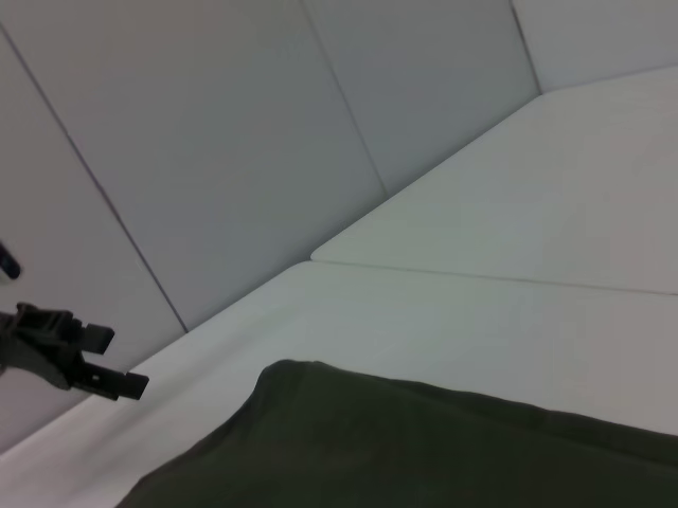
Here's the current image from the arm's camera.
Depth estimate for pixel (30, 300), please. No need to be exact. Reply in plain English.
Close to 77 centimetres.
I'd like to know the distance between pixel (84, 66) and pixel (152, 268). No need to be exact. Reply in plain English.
~26 centimetres
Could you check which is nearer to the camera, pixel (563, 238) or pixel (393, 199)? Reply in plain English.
The nearer one is pixel (563, 238).
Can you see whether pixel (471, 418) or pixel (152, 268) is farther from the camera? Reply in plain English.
My answer is pixel (152, 268).
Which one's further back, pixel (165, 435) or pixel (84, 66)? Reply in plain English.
Farther: pixel (84, 66)
